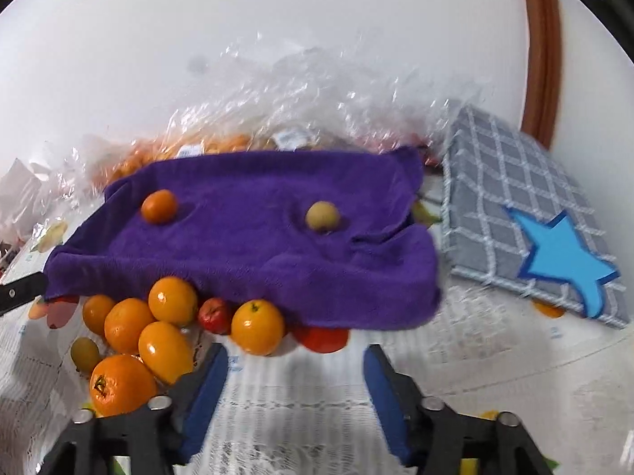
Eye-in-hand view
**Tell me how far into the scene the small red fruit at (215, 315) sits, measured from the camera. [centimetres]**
Roughly 16.7 centimetres

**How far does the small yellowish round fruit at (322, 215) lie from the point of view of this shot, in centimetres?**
Roughly 22.4 centimetres

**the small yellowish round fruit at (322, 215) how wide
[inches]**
Roughly 1.1 inches

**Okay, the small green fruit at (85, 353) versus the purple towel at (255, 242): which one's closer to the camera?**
The small green fruit

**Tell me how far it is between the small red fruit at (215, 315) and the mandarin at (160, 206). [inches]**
Roughly 6.3 inches

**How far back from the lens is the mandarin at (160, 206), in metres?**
Roughly 0.256 metres

